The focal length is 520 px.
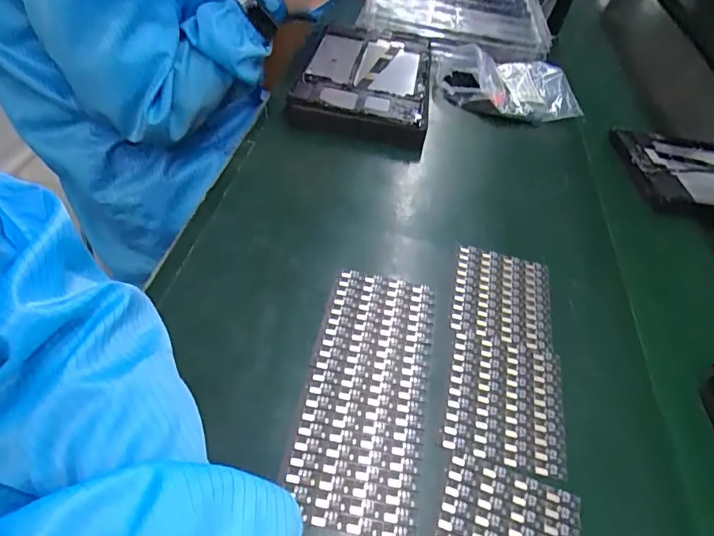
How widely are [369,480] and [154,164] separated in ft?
1.721

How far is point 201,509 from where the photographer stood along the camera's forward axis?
0.228 m

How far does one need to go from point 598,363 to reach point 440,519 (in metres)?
0.187

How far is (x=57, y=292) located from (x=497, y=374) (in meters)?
0.289

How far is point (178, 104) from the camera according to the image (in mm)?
658

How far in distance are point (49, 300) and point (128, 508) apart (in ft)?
0.361

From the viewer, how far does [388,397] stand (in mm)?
353

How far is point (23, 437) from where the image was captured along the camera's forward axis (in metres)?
0.246

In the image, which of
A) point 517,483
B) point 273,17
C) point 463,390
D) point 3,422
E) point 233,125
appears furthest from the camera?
point 233,125

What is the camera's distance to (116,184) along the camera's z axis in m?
0.699

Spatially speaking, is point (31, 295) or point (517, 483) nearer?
point (31, 295)

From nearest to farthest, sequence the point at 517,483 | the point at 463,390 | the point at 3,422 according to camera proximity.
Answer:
1. the point at 3,422
2. the point at 517,483
3. the point at 463,390

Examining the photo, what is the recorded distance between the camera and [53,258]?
275mm

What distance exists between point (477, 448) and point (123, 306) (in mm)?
233

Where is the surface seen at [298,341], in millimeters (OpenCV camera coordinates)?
(-43, 54, 378)

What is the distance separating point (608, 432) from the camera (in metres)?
0.360

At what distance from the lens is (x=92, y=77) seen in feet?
1.903

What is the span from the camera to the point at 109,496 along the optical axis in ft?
0.737

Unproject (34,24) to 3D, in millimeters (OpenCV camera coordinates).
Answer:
(-347, -262, 554)

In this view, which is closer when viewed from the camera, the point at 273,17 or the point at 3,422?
the point at 3,422

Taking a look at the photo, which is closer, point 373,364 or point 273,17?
point 373,364

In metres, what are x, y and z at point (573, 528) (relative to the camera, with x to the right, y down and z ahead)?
(0.128, 0.154, 0.305)

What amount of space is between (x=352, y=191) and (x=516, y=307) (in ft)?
0.683
